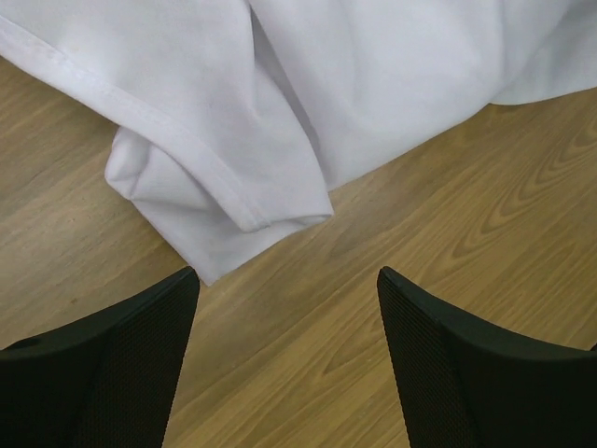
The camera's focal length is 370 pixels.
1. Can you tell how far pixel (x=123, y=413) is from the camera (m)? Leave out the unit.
0.089
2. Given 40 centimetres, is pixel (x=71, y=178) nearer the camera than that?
yes
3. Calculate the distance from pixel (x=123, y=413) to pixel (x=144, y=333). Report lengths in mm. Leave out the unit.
20
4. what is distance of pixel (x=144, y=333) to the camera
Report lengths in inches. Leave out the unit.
3.9
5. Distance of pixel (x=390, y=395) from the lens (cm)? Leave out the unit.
27.7
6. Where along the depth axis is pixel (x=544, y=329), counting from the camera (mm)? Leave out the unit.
317
